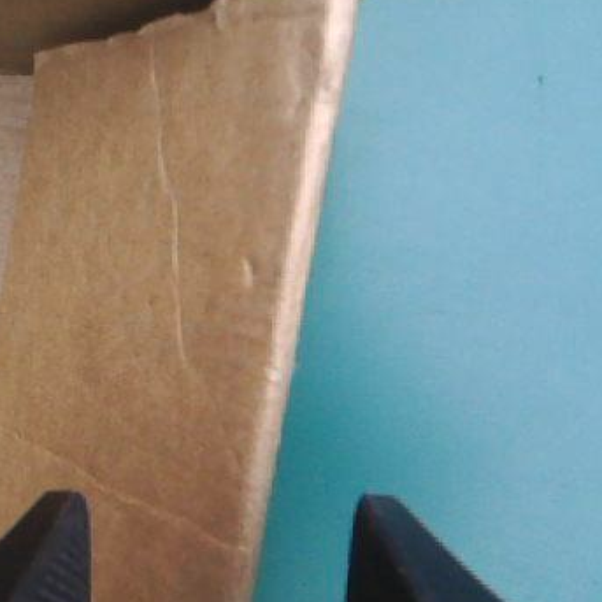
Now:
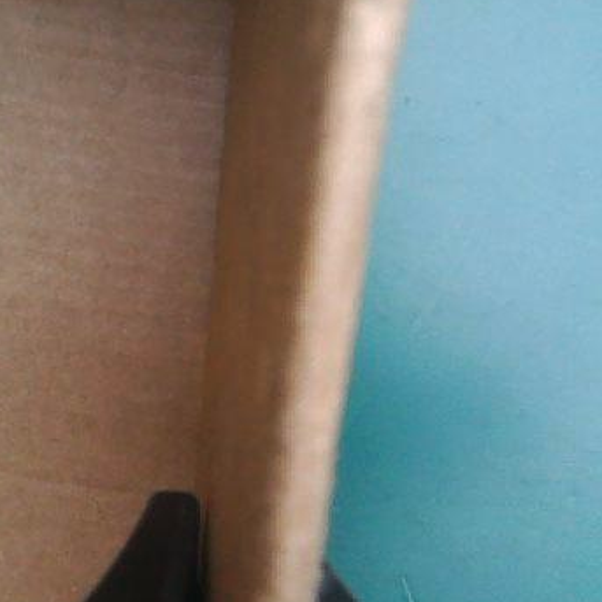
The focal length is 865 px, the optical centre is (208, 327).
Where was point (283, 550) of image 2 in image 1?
moved
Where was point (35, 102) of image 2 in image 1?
out of view
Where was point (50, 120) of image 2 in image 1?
out of view
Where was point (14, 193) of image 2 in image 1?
out of view
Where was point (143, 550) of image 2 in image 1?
on the gripper
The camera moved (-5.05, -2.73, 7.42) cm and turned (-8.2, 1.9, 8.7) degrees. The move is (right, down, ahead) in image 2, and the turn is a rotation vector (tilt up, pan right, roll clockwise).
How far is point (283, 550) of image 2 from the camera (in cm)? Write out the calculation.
Match in image 1: it moved, so can't triangulate
Depth ≈ 7.1 cm
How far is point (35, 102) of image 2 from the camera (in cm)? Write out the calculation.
Match in image 1: out of view, so can't triangulate
Depth ≈ 15.4 cm
